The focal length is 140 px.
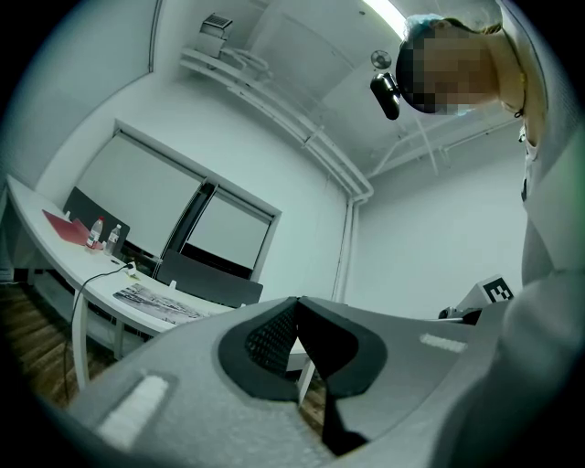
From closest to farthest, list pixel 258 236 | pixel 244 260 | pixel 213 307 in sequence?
pixel 213 307 < pixel 244 260 < pixel 258 236

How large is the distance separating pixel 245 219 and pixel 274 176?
578 mm

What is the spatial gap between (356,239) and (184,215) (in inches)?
88.60

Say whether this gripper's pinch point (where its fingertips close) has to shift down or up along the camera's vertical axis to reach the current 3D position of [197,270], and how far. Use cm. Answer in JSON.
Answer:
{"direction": "down", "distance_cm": 22.4}

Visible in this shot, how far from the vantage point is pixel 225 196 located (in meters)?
1.31

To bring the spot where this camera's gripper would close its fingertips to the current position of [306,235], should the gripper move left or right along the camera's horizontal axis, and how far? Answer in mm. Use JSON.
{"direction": "right", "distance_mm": 141}

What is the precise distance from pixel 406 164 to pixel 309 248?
240.9 cm

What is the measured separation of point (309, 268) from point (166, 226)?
4.829 ft

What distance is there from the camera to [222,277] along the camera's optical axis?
93.9cm

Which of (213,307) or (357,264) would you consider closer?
(213,307)

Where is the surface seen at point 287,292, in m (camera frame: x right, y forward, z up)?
(-0.064, 1.320, -0.621)

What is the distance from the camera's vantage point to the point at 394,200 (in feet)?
6.30

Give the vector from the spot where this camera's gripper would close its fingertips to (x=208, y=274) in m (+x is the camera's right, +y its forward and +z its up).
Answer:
(-0.626, 0.781, -0.263)

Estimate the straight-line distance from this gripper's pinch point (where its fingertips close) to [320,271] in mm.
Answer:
1626

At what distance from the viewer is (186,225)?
42.13 inches

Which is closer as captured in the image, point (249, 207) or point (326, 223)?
point (249, 207)

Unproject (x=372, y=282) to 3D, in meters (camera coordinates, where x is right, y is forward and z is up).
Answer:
(1.036, 1.621, -0.682)

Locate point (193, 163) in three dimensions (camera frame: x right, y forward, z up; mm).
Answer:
(-917, 1025, 624)

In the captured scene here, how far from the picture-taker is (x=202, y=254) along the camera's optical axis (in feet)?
3.62

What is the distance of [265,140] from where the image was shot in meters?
1.51

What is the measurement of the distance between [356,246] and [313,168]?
1.34 meters

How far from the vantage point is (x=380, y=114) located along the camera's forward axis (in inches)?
60.87

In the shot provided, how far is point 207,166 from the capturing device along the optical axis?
1.07 m

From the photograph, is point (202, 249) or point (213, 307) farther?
point (202, 249)

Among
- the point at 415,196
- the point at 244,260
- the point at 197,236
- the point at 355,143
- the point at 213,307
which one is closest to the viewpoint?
the point at 213,307

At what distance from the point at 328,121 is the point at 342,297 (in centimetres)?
268.0

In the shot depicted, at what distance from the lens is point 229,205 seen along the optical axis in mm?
1325
